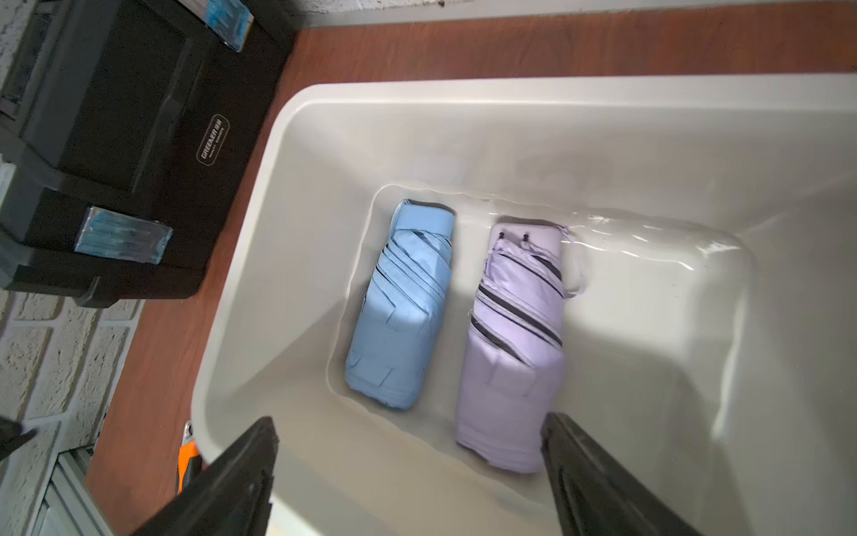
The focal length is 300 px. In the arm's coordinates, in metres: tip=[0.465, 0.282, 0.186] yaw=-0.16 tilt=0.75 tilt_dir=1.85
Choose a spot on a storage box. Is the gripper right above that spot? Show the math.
Storage box: pixel (463, 86)
Spot straight below the gripper: (484, 376)
Offset right in the picture ~ 0.012 m, ignoring height (the point only appears left of the landing spot because of the viewpoint)
Offset up in the picture ~ 0.139 m
Picture right, in the arm's axes = (cos(yaw), sin(yaw)) = (cos(-0.16), sin(-0.16)) = (0.987, -0.159)
Picture up, in the arm's axes = (-sin(yaw), cos(yaw)) = (0.159, 0.987)
Move = offset right * picture right + offset up * picture up = 0.012 * (0.987, -0.159) + 0.139 * (0.159, 0.987) = (0.034, 0.135) m
Goal = tip + move = (0.465, 0.282) + (0.034, 0.135) = (0.499, 0.417) m
Length of the move = sqrt(0.034**2 + 0.135**2) = 0.139 m
Lined up (within 0.02 m)? 0.139 >= 0.02, so no
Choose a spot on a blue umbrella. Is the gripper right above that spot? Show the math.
Blue umbrella: pixel (403, 315)
Spot straight below the gripper: (484, 376)
Offset right in the picture ~ -0.064 m
Offset up in the picture ~ 0.041 m
Picture right, in the arm's axes = (cos(yaw), sin(yaw)) = (cos(-0.16), sin(-0.16)) = (0.987, -0.159)
Picture up, in the arm's axes = (-sin(yaw), cos(yaw)) = (0.159, 0.987)
Move = offset right * picture right + offset up * picture up = -0.064 * (0.987, -0.159) + 0.041 * (0.159, 0.987) = (-0.057, 0.051) m
Goal = tip + move = (0.465, 0.282) + (-0.057, 0.051) = (0.408, 0.333) m
Length of the move = sqrt((-0.057)**2 + 0.051**2) = 0.076 m
Lined up (within 0.02 m)? 0.076 >= 0.02, so no
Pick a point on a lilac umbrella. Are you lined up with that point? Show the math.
Lilac umbrella: pixel (514, 352)
Spot straight below the gripper: (484, 376)
Offset right in the picture ~ 0.022 m
Offset up in the picture ~ 0.017 m
Picture right, in the arm's axes = (cos(yaw), sin(yaw)) = (cos(-0.16), sin(-0.16)) = (0.987, -0.159)
Picture up, in the arm's axes = (-sin(yaw), cos(yaw)) = (0.159, 0.987)
Move = offset right * picture right + offset up * picture up = 0.022 * (0.987, -0.159) + 0.017 * (0.159, 0.987) = (0.024, 0.013) m
Goal = tip + move = (0.465, 0.282) + (0.024, 0.013) = (0.489, 0.295) m
Length of the move = sqrt(0.024**2 + 0.013**2) = 0.027 m
Lined up (within 0.02 m)? 0.027 >= 0.02, so no
